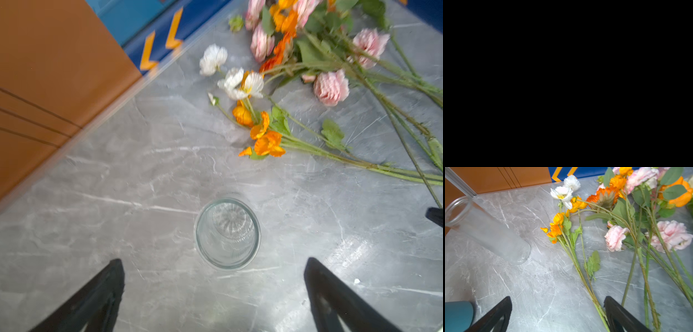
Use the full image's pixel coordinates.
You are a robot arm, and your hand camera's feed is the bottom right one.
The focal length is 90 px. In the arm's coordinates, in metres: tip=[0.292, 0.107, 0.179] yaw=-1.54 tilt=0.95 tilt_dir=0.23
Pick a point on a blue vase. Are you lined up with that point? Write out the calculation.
Blue vase: pixel (449, 317)
Where the gripper would land, going straight down: (574, 297)
Gap right in the image ≈ -0.312 m
Gap up in the image ≈ -0.039 m
Image right, in the arm's axes = (cos(yaw), sin(yaw)) = (cos(-1.54), sin(-1.54)) = (0.031, -1.000)
Image up, in the arm's axes = (-sin(yaw), cos(yaw)) = (1.000, 0.031)
Move = gap right · image right + gap up · image up = -0.312 · (0.031, -1.000) + (-0.039) · (1.000, 0.031) = (-0.049, 0.311) m
Target = tip + move = (0.292, 0.107) + (-0.049, 0.311) = (0.243, 0.418) m
Distance to move = √((-0.049)² + 0.311²) = 0.315 m
Lined up (within 0.02 m)? 0.315 ≥ 0.02, so no
